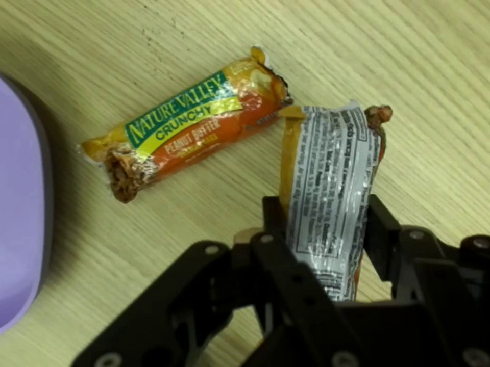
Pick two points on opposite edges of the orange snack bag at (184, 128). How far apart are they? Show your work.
Physical size ~ 11.6 cm
Endpoints: (107, 172), (279, 76)
Size in pixels = sqrt((279 - 107)**2 + (172 - 76)**2) = 197 px
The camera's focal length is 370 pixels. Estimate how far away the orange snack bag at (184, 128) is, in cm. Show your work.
Depth = focal length * physical size / size in pixels = 370 * 11.6 / 197 = 21.8 cm
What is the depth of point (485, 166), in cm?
23.6
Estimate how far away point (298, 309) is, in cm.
8.4
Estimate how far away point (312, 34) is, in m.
0.225
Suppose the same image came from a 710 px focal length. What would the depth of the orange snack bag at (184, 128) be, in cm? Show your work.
Depth = focal length * physical size / size in pixels = 710 * 11.6 / 197 = 41.8 cm
